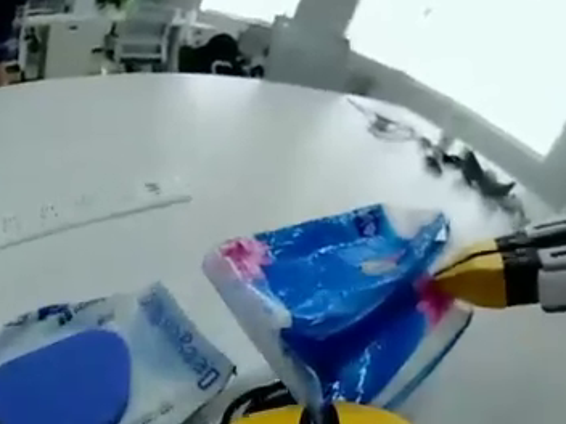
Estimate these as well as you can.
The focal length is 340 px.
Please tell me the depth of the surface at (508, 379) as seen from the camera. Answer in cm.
The camera is 27.7 centimeters from the surface at (508, 379).
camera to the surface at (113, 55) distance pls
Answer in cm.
Roughly 248.3 centimeters.
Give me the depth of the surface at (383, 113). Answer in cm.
125.5 centimeters or so.
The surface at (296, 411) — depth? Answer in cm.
Roughly 9.4 centimeters.
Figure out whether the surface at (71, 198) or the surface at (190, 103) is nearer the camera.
The surface at (71, 198).
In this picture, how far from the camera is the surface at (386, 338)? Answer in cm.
Estimated at 14.6 centimeters.
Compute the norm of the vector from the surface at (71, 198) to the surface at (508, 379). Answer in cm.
Just about 51.6 centimeters.
